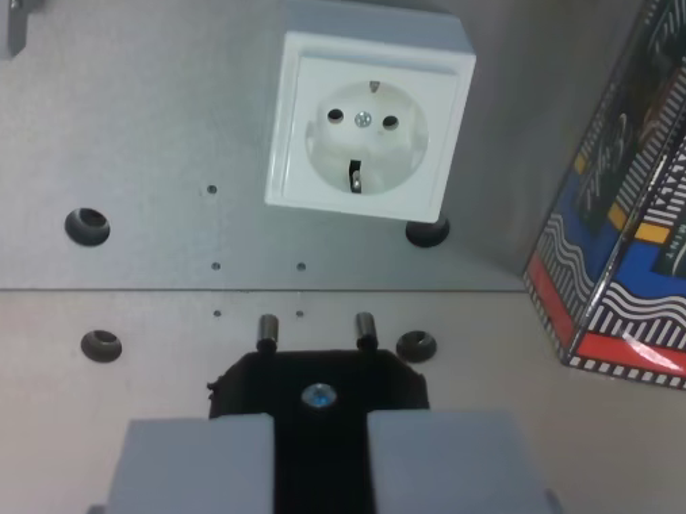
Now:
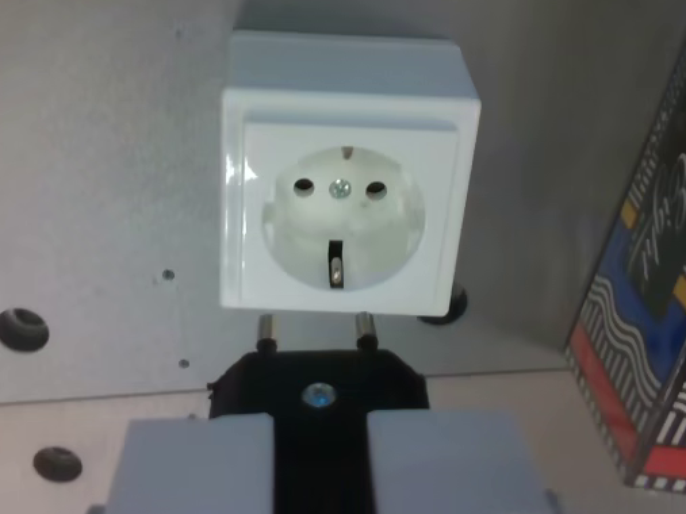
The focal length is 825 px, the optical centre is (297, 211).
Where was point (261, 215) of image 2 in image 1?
[305, 131]
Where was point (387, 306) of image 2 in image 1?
[393, 211]
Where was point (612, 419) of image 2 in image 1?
[555, 317]
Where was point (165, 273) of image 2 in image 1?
[210, 188]
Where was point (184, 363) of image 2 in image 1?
[216, 265]
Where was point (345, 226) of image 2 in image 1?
[364, 148]
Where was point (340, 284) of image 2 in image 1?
[358, 190]
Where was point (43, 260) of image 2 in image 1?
[113, 169]
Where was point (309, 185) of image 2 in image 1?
[339, 115]
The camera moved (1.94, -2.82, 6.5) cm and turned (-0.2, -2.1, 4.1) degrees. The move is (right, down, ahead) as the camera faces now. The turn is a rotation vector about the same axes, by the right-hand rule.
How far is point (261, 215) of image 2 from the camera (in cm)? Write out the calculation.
In image 1: (305, 131)
Lens distortion: small
Corrected for the turn = (305, 131) rotated by (0.2, 2.1, -4.1) degrees = (329, 127)
Parallax in y = 127 - 215 = -88 px
Pixels from centre = 127 - 211 = -84 px
Depth = (focal length * move down - pixels from centre * move ahead) / parallax = (825 * (-2.82) - (-84) * 6.5) / (-88) = (-2326.5 - (-546)) / (-88) = -1780.5 / (-88) = 20.2 cm
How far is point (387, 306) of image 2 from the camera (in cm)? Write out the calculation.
In image 1: (393, 211)
Lens distortion: small
Corrected for the turn = (393, 211) rotated by (0.2, 2.1, -4.1) degrees = (423, 200)
Parallax in y = 200 - 306 = -106 px
Pixels from centre = 200 - 211 = -11 px
Depth = (focal length * move down - pixels from centre * move ahead) / parallax = (825 * (-2.82) - (-11) * 6.5) / (-106) = (-2326.5 - (-71.5)) / (-106) = -2255 / (-106) = 21.3 cm
